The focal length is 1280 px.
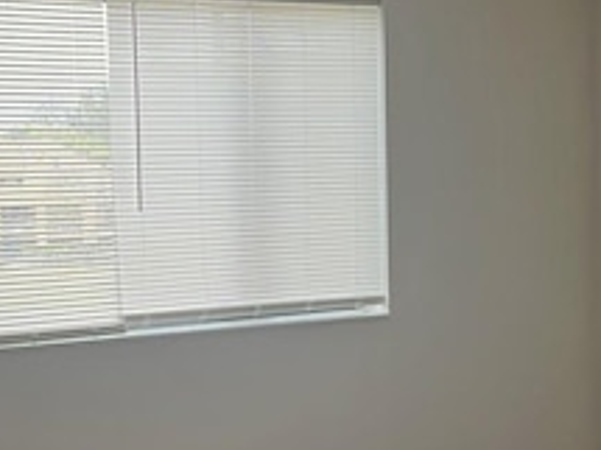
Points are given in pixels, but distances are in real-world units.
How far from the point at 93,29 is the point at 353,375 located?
146 cm

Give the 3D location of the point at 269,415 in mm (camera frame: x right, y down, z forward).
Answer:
(-102, 623, 4174)

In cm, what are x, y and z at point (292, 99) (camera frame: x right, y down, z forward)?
(-3, -41, 423)

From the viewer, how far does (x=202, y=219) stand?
405 cm

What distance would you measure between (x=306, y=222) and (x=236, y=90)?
50cm

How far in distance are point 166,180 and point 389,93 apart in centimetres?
90

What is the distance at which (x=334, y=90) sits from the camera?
4.32 metres

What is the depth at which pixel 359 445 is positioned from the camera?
4373mm

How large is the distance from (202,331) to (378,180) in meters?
0.85

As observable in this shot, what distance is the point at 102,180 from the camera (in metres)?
3.84

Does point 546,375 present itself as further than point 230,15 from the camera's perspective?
Yes

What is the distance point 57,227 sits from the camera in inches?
148

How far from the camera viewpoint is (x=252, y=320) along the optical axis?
4.16 m

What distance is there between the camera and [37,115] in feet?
12.2

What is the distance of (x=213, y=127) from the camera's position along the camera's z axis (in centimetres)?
407

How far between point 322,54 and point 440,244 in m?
0.80

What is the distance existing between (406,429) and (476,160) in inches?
38.7

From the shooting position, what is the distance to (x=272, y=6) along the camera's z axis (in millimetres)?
4181

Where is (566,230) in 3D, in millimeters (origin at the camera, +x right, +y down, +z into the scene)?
(990, 23, 4870)

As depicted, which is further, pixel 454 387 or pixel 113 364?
pixel 454 387

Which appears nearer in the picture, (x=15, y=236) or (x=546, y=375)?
(x=15, y=236)
